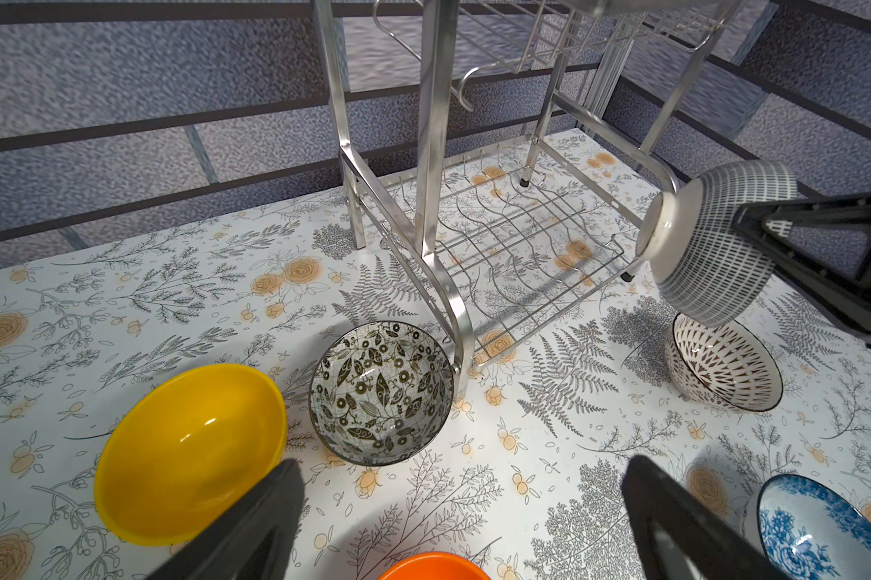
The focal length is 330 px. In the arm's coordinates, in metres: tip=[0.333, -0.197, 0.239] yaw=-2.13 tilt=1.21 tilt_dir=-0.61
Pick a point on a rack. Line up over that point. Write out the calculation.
Rack: pixel (433, 145)
Spot straight below the gripper: (422, 554)
Offset right in the picture ≈ -0.017 m (measured parallel to the ground, though from here the point appears right of the landing spot)
Offset up in the picture ≈ 0.155 m
Picture right, in the arm's axes = (cos(yaw), sin(yaw)) = (cos(-2.13), sin(-2.13)) = (-0.531, -0.848)
Picture up, in the arm's axes = (-sin(yaw), cos(yaw)) = (0.848, -0.531)
Move = offset right × picture right + offset up × picture up = -0.017 × (-0.531, -0.848) + 0.155 × (0.848, -0.531) = (0.140, -0.068) m
Goal = tip + move = (0.333, -0.197) + (0.140, -0.068) = (0.473, -0.265) m
Length of the move = √(0.140² + (-0.068)²) = 0.156 m
Lined up already (within 0.02 m)? 0.156 ≥ 0.02, so no
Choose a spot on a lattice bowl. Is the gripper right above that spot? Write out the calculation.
Lattice bowl: pixel (708, 256)
Spot straight below the gripper: (422, 554)
Offset right in the picture ≈ 0.155 m
Offset up in the picture ≈ 0.120 m
Picture right, in the arm's axes = (cos(yaw), sin(yaw)) = (cos(-2.13), sin(-2.13)) = (-0.531, -0.848)
Picture up, in the arm's axes = (-sin(yaw), cos(yaw)) = (0.848, -0.531)
Move = offset right × picture right + offset up × picture up = 0.155 × (-0.531, -0.848) + 0.120 × (0.848, -0.531) = (0.019, -0.195) m
Goal = tip + move = (0.333, -0.197) + (0.019, -0.195) = (0.352, -0.392) m
Length of the move = √(0.019² + (-0.195)²) = 0.196 m
Lined up (within 0.02 m)? 0.196 ≥ 0.02, so no
